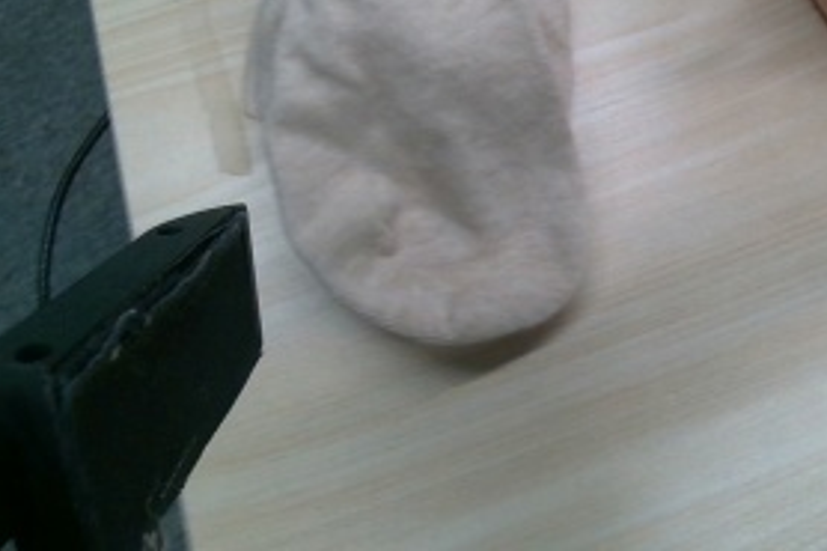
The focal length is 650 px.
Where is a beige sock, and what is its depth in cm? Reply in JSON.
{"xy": [423, 117], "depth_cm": 16.8}
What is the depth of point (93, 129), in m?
0.871
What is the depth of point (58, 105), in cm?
88.5
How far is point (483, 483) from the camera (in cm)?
15.7
